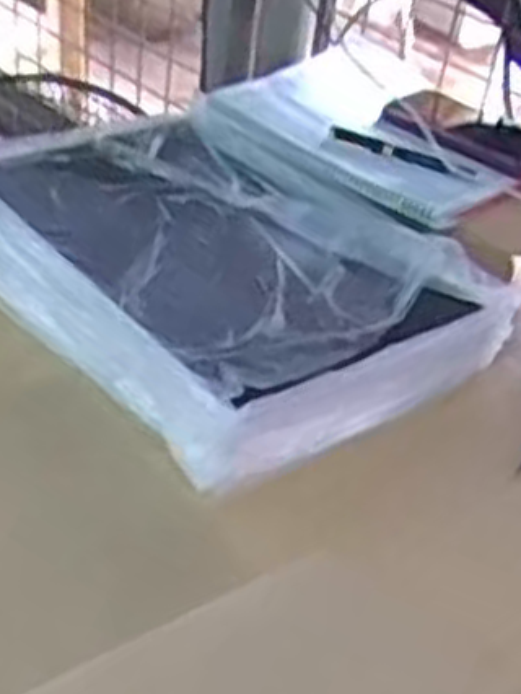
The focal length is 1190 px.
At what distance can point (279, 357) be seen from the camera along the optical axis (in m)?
0.876

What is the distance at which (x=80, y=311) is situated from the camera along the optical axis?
2.963ft

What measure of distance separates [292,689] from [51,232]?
49.1cm

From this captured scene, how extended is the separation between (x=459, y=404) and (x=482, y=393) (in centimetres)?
3.4

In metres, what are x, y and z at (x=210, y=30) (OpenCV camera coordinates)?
(-0.058, -0.360, 1.384)

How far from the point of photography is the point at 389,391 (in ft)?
2.962

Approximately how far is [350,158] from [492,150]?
16.3 cm

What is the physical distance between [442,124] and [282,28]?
228 millimetres

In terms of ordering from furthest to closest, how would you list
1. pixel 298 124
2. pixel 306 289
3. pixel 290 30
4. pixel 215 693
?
pixel 290 30 > pixel 298 124 > pixel 306 289 > pixel 215 693

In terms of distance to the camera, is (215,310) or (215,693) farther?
(215,310)

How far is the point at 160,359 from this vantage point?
84.6cm

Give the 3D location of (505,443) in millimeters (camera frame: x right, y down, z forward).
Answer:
(189, 76, 934)

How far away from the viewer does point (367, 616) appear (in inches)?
28.26

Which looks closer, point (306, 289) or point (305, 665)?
point (305, 665)

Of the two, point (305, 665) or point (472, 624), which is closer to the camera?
point (305, 665)

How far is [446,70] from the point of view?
4.234 feet

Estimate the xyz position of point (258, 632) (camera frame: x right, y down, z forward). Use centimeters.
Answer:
(-0.1, 16.0, 66.0)

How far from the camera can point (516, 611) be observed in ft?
2.525

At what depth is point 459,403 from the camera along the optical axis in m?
0.941

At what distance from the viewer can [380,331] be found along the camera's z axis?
2.992ft

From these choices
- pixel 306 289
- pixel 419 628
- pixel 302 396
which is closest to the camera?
pixel 419 628

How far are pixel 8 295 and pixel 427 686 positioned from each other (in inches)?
19.25

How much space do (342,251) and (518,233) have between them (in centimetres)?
20.4
